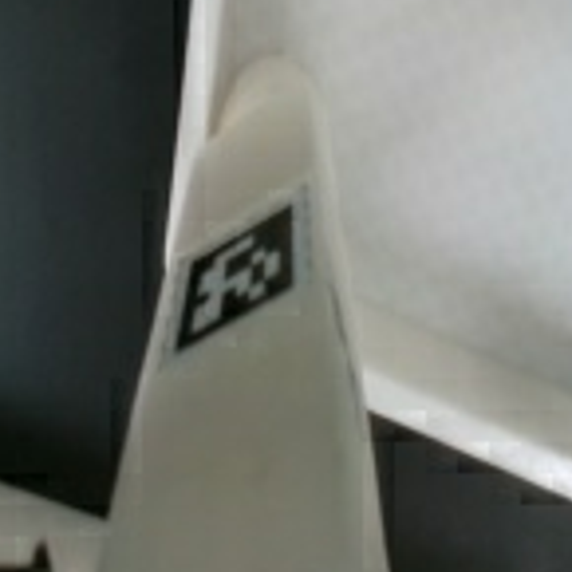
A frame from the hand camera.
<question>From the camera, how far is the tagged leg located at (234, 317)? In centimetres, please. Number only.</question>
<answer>9</answer>
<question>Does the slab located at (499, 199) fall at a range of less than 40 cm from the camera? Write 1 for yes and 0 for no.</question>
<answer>1</answer>
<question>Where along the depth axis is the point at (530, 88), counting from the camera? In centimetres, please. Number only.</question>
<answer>18</answer>
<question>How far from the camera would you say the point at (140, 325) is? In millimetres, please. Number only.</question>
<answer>201</answer>
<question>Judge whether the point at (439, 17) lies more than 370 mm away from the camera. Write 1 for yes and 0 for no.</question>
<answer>0</answer>
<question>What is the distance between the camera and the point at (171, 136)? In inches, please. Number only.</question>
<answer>7</answer>
